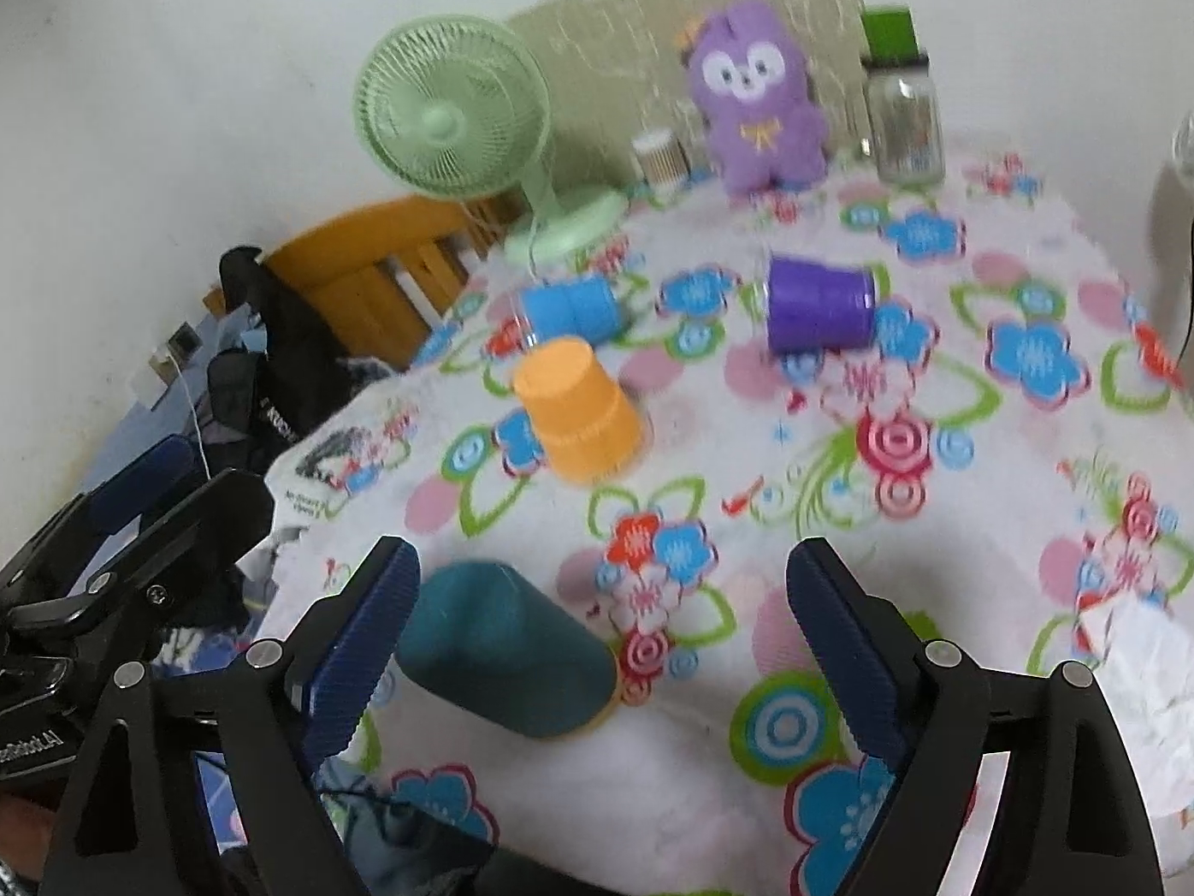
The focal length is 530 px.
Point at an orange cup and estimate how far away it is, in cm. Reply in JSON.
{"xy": [581, 412], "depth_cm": 31.1}
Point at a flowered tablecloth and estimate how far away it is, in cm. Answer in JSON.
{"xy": [948, 417], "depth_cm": 26.9}
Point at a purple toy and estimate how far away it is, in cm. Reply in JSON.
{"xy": [756, 96], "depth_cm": 47.1}
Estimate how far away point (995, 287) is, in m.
0.316
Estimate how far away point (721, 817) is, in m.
0.177
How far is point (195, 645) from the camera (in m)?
0.796
